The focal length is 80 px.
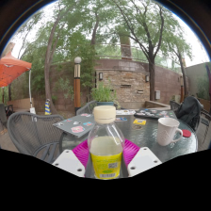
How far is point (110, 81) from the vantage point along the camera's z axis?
316.2 centimetres

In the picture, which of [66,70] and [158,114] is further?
[66,70]

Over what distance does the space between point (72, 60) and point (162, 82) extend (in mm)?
4273

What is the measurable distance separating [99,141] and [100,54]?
11.392 ft

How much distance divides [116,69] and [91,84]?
49.94 inches

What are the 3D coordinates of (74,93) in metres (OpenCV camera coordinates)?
(-0.891, -0.324, 2.228)

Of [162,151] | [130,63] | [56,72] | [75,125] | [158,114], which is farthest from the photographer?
[130,63]

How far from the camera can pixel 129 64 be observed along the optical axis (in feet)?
10.370

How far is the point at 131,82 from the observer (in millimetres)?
3316

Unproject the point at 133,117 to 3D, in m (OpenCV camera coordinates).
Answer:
(0.196, 0.088, 0.567)

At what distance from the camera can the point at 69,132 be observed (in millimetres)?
323

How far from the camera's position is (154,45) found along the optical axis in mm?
2693

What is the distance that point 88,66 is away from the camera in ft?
8.187

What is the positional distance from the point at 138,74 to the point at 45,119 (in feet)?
12.082

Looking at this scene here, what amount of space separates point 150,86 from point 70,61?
11.738 feet

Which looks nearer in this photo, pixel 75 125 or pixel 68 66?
pixel 75 125

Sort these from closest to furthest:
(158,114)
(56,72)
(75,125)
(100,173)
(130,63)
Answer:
1. (100,173)
2. (75,125)
3. (158,114)
4. (56,72)
5. (130,63)

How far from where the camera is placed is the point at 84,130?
0.351m

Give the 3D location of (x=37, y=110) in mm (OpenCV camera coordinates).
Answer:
(-2918, 239, 2542)

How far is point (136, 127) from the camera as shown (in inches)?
15.81

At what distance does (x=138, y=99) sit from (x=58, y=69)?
353.0 cm

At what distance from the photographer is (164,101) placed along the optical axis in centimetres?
363.2

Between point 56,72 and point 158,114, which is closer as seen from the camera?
point 158,114
